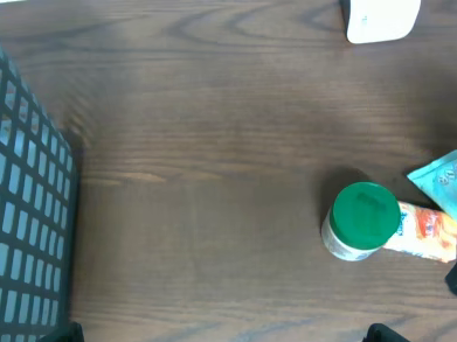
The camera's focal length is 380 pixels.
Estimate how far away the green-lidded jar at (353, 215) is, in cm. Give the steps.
True size ~ 6.1 cm
Edge pixels: (337, 198), (382, 244)
Size in pixels = sqrt((382 - 337)**2 + (244 - 198)**2) = 64 px
Distance = focal length * true size / size in pixels = 380 * 6.1 / 64 = 36.2 cm
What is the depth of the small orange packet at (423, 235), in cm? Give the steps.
True size ~ 5.6 cm
Edge pixels: (418, 256), (430, 209)
Size in pixels = sqrt((430 - 418)**2 + (256 - 209)**2) = 49 px
Distance = focal length * true size / size in pixels = 380 * 5.6 / 49 = 43.4 cm
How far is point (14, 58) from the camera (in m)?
0.585
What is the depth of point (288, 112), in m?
0.510
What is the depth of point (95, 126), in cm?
53.3
